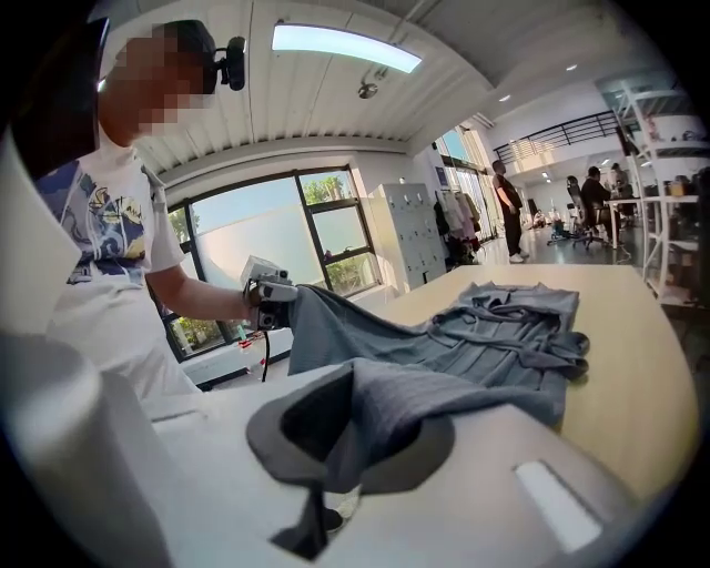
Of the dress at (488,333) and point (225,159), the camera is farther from point (225,159).
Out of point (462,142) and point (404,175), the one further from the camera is point (462,142).
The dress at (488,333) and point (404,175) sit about 322 centimetres from each other.
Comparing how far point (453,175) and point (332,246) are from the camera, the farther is point (453,175).
